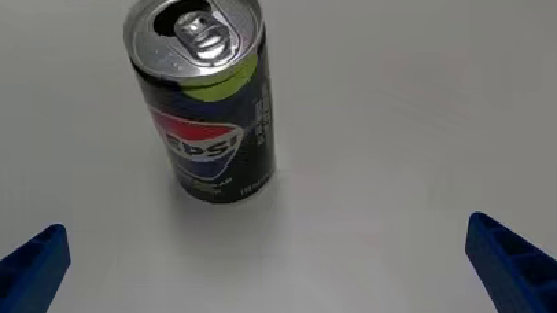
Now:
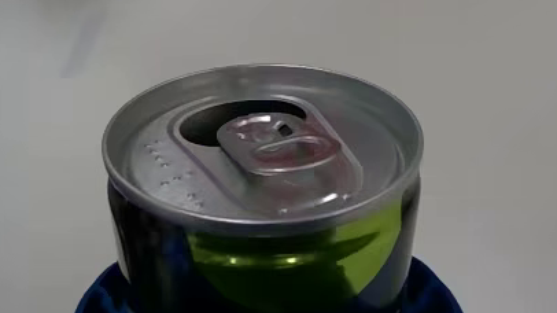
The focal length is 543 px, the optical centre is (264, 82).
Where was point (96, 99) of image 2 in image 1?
out of view
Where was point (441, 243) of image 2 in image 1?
[362, 59]
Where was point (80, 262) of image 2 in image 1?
[65, 31]
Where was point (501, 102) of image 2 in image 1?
out of view
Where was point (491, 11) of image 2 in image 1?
out of view
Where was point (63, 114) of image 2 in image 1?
out of view
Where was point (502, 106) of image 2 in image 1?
out of view
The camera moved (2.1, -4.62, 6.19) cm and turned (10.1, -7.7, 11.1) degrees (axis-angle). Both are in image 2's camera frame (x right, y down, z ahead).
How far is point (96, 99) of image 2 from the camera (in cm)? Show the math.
In image 1: out of view, so can't triangulate
Depth by eye ≈ 38.2 cm
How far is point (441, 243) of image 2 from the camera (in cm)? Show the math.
In image 1: (362, 59)
Lens distortion: small
Corrected for the turn = (362, 59) rotated by (-10.1, 7.7, -11.1) degrees = (443, 129)
Disparity in y = 129 - 243 = -114 px
Pixels from centre = 129 - 82 = 47 px
Depth = (focal length × move down - pixels from centre × move ahead) / disparity = (543 × (-4.62) - 47 × 6.19) / (-114) = (-2508.66 - 290.93) / (-114) = -2799.59 / (-114) = 24.6 cm
